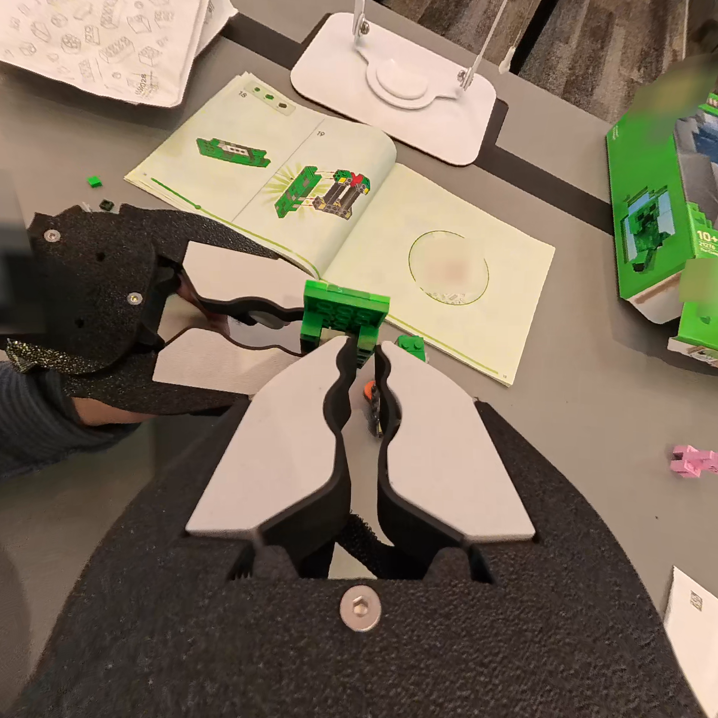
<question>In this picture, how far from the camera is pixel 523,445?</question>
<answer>8.0 cm</answer>
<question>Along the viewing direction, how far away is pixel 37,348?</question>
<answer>14.1 cm</answer>
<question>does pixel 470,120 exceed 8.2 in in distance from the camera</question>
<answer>Yep</answer>
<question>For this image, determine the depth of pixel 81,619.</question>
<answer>5.1 cm</answer>
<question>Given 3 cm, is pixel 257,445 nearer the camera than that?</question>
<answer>Nope</answer>
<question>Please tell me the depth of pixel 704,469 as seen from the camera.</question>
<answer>29.3 cm</answer>
